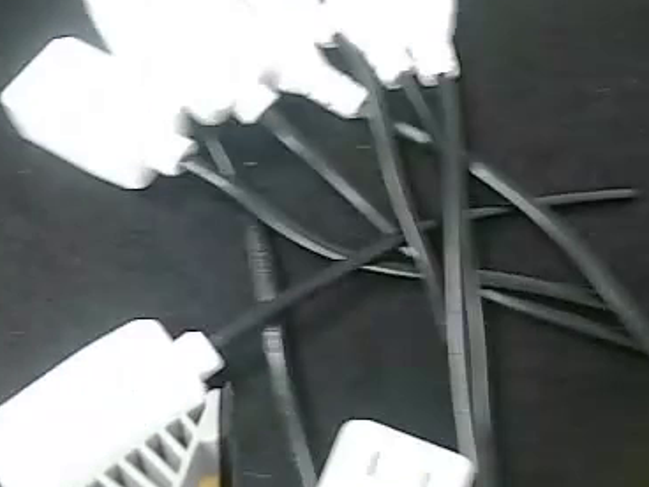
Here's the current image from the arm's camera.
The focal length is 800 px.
**Question:** For this image, determine the depth of the spot at pixel (115, 316). Answer in m. A rough figure will do. Number only.
**Answer:** 0.22

**Question:** What's the range from the camera to the spot at pixel (4, 350), in m? A rough figure will do. Number only.
**Answer:** 0.22

**Question:** Check: the spot at pixel (540, 464) nearer than 0.09 meters to camera?
**Answer:** no

